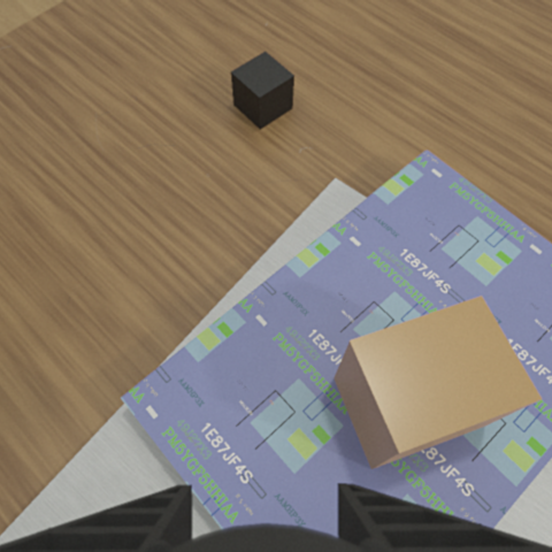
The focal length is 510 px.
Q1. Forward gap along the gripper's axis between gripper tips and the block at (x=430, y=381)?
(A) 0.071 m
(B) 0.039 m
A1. B

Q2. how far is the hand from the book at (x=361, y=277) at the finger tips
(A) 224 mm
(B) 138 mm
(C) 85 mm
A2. B

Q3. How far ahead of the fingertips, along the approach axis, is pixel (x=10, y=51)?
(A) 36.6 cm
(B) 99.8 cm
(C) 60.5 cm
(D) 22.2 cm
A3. D

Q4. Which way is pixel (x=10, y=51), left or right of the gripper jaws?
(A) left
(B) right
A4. A

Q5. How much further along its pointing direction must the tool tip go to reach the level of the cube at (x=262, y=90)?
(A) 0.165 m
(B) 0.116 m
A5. A

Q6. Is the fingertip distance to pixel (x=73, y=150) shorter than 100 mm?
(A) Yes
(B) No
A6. B

